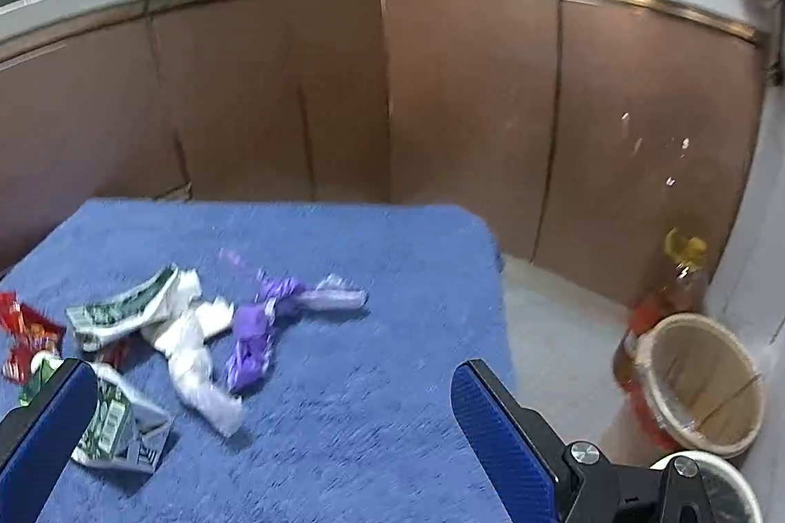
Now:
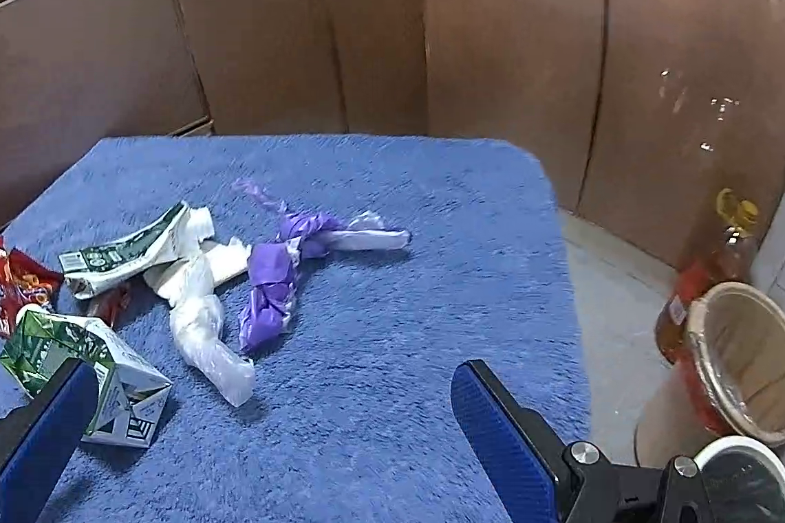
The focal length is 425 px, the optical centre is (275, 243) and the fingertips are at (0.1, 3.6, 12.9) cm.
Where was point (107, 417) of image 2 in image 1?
[123, 445]
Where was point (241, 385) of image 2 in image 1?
[232, 418]
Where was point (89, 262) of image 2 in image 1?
[93, 317]
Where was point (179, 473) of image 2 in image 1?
[182, 491]
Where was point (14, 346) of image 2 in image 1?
[32, 388]
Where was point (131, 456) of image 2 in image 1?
[140, 479]
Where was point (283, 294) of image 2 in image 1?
[262, 346]
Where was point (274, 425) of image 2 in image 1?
[259, 450]
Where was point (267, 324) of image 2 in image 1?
[250, 370]
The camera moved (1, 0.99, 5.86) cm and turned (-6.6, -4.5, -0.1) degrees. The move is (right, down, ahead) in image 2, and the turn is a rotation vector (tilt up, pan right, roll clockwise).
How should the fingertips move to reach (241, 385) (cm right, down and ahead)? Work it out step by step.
Match in image 1: (232, 418)
Lens distortion: too large to triangulate
Depth ≈ 20.8 cm
Right of the camera ≈ -1.7 cm
Down from the camera ≈ 7.3 cm
Offset = (right, down, depth) - fingertips = (-1.7, 7.3, 20.8) - (0.1, 3.6, 12.9) = (-1.8, 3.7, 7.9) cm
Is that point where the fingertips would close? no
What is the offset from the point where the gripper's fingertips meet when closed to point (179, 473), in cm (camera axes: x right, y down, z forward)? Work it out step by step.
Match in image 1: (182, 491)
Lens distortion: too large to triangulate
Depth ≈ 19.9 cm
Right of the camera ≈ -5.1 cm
Down from the camera ≈ 12.4 cm
Offset = (right, down, depth) - fingertips = (-5.1, 12.4, 19.9) - (0.1, 3.6, 12.9) = (-5.2, 8.8, 7.0) cm
Is that point where the fingertips would close? no
